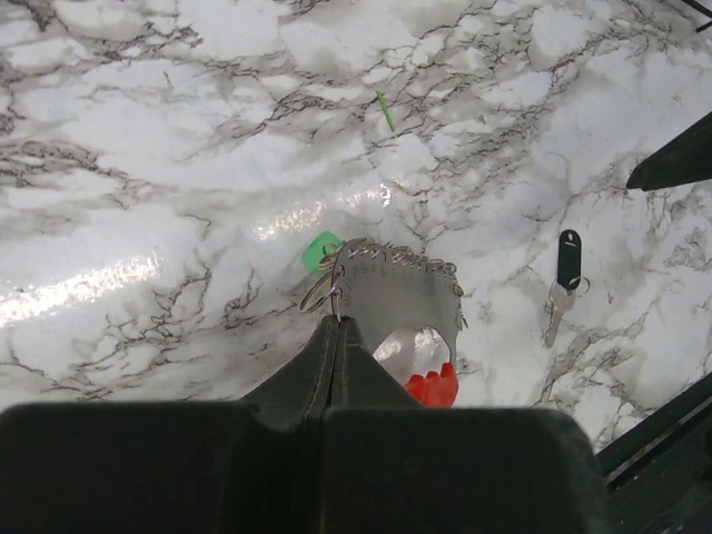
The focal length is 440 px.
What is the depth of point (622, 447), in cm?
35.4
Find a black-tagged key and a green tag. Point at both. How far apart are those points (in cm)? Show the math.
Black-tagged key: pixel (570, 239), depth ≈ 34.3 cm
Green tag: pixel (327, 241), depth ≈ 26.5 cm
Offset across the image ≈ 18.6 cm
Depth offset = 34.3 − 26.5 = 7.8 cm
Total distance = √(offset across the image² + depth offset²) = √(18.6² + 7.8²) = 20.2 cm
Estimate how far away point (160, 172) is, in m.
0.230
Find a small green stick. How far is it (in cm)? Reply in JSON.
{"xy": [382, 99], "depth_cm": 28.6}
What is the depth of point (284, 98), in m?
0.260
